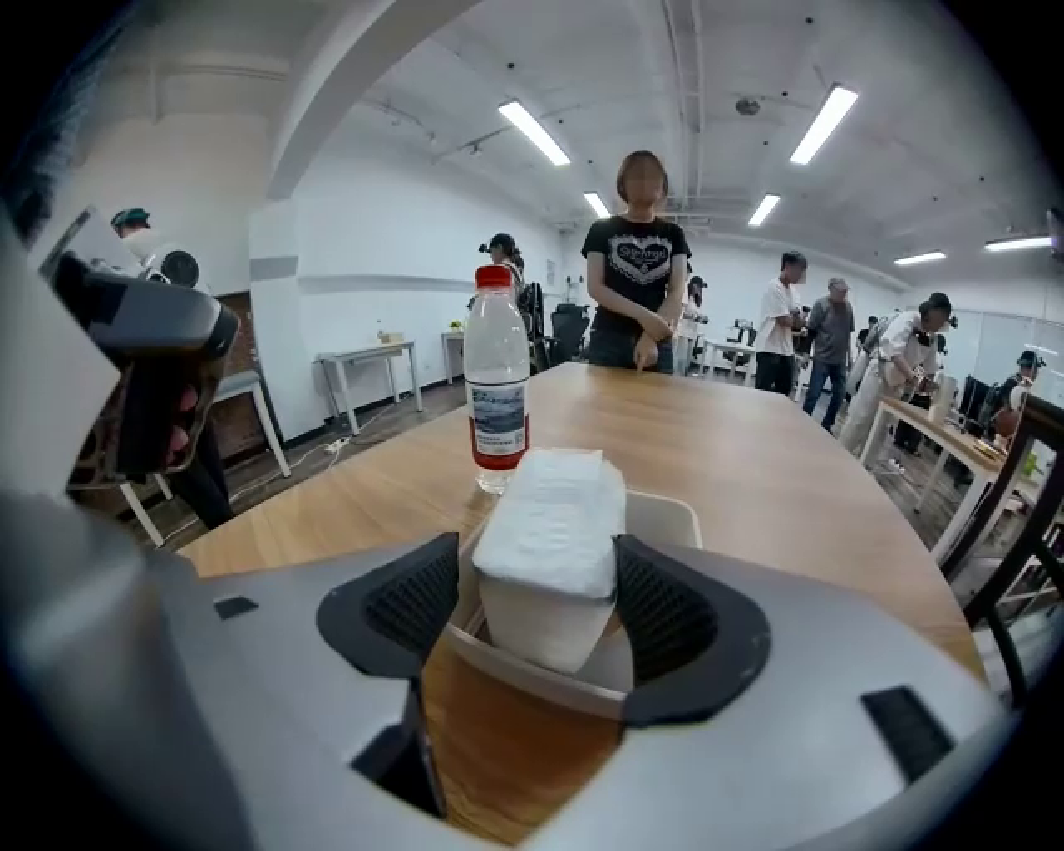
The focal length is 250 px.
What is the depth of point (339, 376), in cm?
174.0
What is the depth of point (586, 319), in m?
2.608
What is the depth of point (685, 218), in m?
3.431
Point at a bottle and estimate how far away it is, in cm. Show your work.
Pixel: (496, 341)
Endpoints: (467, 381), (528, 376)
Apparent size = √((528 - 467)² + (381 - 376)²) = 61 px
Physical size ≈ 5.8 cm
Distance from the camera = focal length × physical size / apparent size = 250 × 5.8 / 61 = 23.8 cm
